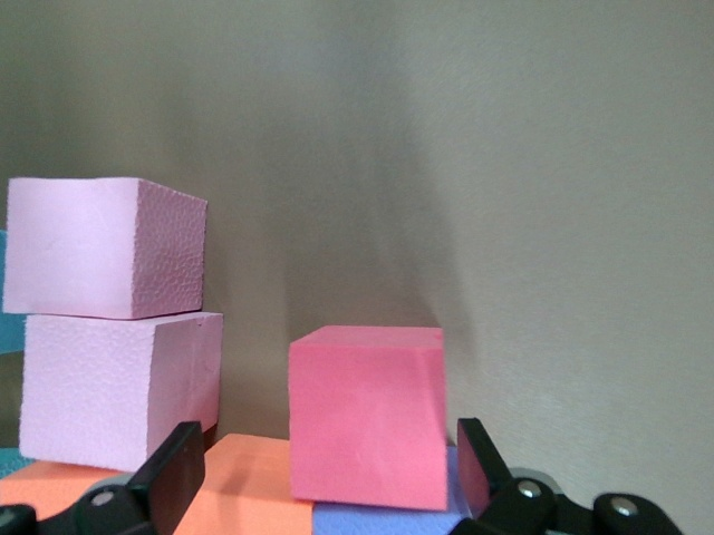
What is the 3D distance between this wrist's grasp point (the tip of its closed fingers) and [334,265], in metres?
0.086

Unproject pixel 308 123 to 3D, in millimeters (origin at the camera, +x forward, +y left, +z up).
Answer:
(227, 27, 77)

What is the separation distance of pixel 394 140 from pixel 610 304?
13.1 cm

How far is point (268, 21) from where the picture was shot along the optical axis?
231mm

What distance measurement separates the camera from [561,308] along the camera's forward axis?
0.675 feet

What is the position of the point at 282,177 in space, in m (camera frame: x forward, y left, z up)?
(0.229, 0.041, 0.049)

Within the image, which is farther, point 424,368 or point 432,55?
point 432,55

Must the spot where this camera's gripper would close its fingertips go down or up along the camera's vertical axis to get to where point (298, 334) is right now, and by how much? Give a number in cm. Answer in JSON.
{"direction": "up", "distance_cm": 2.5}

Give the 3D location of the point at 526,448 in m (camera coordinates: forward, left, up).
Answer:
(0.207, -0.080, -0.087)

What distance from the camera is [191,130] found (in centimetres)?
23.7

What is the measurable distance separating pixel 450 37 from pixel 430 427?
0.610 feet

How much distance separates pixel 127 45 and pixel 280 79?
0.095 metres

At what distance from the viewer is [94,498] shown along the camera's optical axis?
0.332 ft

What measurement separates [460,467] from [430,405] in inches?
0.97

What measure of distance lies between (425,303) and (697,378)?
128 mm

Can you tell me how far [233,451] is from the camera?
0.205 metres

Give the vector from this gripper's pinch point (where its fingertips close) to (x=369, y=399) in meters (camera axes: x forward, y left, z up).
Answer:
(-0.017, -0.014, 0.015)

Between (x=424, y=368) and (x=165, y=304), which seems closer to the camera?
(x=424, y=368)

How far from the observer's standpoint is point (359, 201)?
0.728ft

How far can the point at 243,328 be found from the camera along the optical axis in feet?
0.756

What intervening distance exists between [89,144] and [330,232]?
6.00 inches

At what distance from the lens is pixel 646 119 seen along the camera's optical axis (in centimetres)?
20.1

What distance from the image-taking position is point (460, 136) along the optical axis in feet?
0.704

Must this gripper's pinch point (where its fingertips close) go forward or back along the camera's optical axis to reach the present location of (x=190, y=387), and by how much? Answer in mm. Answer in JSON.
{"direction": "forward", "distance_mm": 37}

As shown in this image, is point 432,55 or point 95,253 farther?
point 432,55

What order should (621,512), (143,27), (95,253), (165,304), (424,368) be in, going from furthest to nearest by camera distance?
(143,27) → (165,304) → (95,253) → (424,368) → (621,512)

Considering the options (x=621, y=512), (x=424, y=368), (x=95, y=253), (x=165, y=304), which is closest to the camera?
(x=621, y=512)
